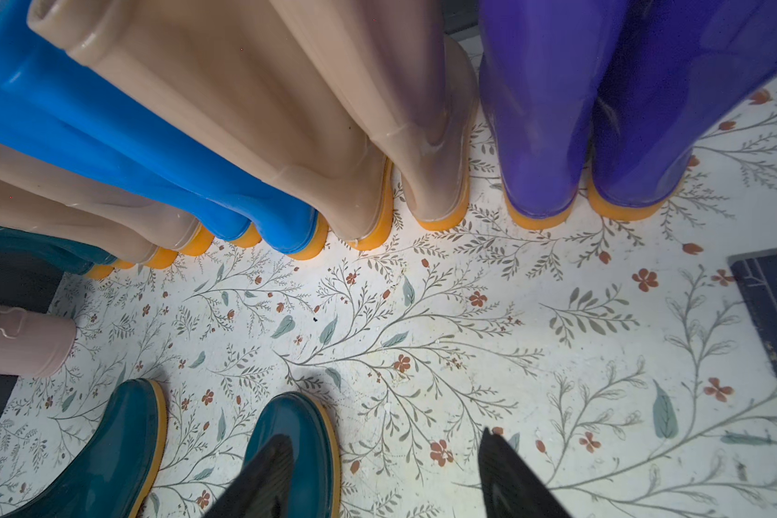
### hand lined up w/ the corner beige boot at x=398, y=74 to within 50 millimetres?
no

### does the gripper need to shift left to line up with the glossy purple rubber boot at x=699, y=53
no

### How much does the wrist need to advance for the fingertips to be even with the corner beige boot at x=398, y=74?
132 millimetres

### What depth does the camera see the glossy purple rubber boot at x=699, y=53 at?
139 millimetres

